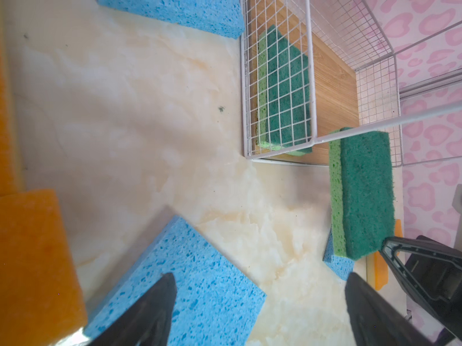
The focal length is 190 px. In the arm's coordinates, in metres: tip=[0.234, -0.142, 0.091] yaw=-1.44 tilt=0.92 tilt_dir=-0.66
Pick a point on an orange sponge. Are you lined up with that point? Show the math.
Orange sponge: pixel (37, 311)
Spot straight below the gripper: (191, 255)
Error right in the picture ≈ -0.076 m
Error up in the picture ≈ -0.010 m
Picture right, in the arm's axes = (cos(yaw), sin(yaw)) = (cos(-1.44), sin(-1.44)) = (0.130, -0.991)
Picture up, in the arm's axes = (-sin(yaw), cos(yaw)) = (0.991, 0.130)
Move = error right × picture right + error up × picture up = -0.076 × (0.130, -0.991) + (-0.010) × (0.991, 0.130) = (-0.020, 0.074) m
Goal = tip + move = (0.234, -0.142) + (-0.020, 0.074) = (0.214, -0.068) m
Length of the move = √((-0.020)² + 0.074²) = 0.077 m
Lined up (within 0.02 m)? 0.077 ≥ 0.02, so no
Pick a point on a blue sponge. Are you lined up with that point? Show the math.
Blue sponge: pixel (218, 300)
Spot straight below the gripper: (191, 255)
Error right in the picture ≈ 0.025 m
Error up in the picture ≈ -0.039 m
Picture right, in the arm's axes = (cos(yaw), sin(yaw)) = (cos(-1.44), sin(-1.44)) = (0.130, -0.991)
Picture up, in the arm's axes = (-sin(yaw), cos(yaw)) = (0.991, 0.130)
Move = error right × picture right + error up × picture up = 0.025 × (0.130, -0.991) + (-0.039) × (0.991, 0.130) = (-0.035, -0.030) m
Goal = tip + move = (0.234, -0.142) + (-0.035, -0.030) = (0.199, -0.172) m
Length of the move = √((-0.035)² + (-0.030)²) = 0.046 m
Lined up (within 0.02 m)? 0.046 ≥ 0.02, so no
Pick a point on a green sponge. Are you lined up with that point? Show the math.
Green sponge: pixel (361, 169)
Spot straight below the gripper: (191, 255)
Error right in the picture ≈ 0.137 m
Error up in the picture ≈ 0.065 m
Picture right, in the arm's axes = (cos(yaw), sin(yaw)) = (cos(-1.44), sin(-1.44)) = (0.130, -0.991)
Picture up, in the arm's axes = (-sin(yaw), cos(yaw)) = (0.991, 0.130)
Move = error right × picture right + error up × picture up = 0.137 × (0.130, -0.991) + 0.065 × (0.991, 0.130) = (0.082, -0.127) m
Goal = tip + move = (0.234, -0.142) + (0.082, -0.127) = (0.316, -0.269) m
Length of the move = √(0.082² + (-0.127)²) = 0.151 m
Lined up (within 0.02 m)? 0.151 ≥ 0.02, so no
